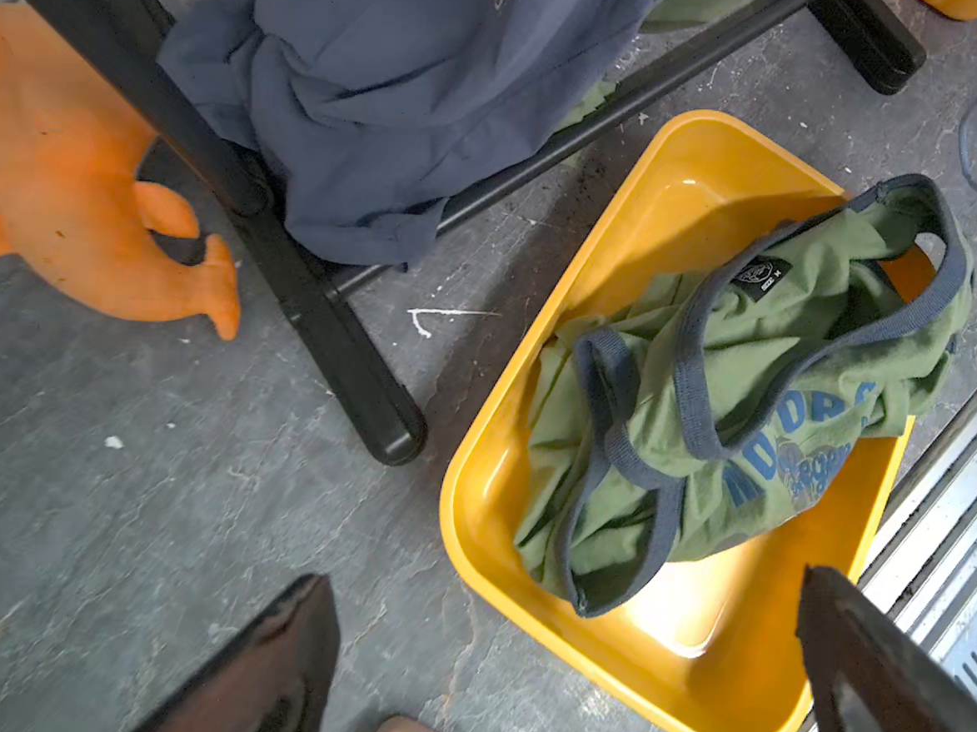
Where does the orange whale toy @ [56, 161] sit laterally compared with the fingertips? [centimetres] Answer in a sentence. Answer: Centering the tool tip on the orange whale toy @ [56, 161] calls for a sideways translation of 30.6 cm to the left.
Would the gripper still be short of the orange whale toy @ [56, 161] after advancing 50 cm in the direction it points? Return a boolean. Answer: false
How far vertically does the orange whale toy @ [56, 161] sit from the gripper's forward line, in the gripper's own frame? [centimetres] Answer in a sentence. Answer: In the end effector frame, the vertical misalignment between the approach axis and the orange whale toy @ [56, 161] is 0.2 cm up.
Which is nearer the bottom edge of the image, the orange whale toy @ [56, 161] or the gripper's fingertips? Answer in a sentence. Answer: The gripper's fingertips are closer to the bottom edge than the orange whale toy @ [56, 161].
